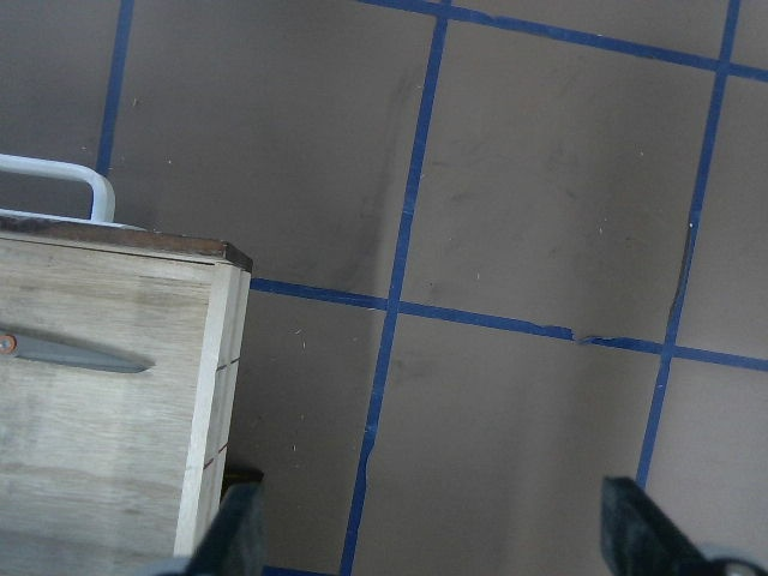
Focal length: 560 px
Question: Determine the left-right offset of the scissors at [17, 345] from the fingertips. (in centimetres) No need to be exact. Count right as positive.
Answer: -23

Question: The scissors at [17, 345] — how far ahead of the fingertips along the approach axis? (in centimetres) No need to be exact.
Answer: 16

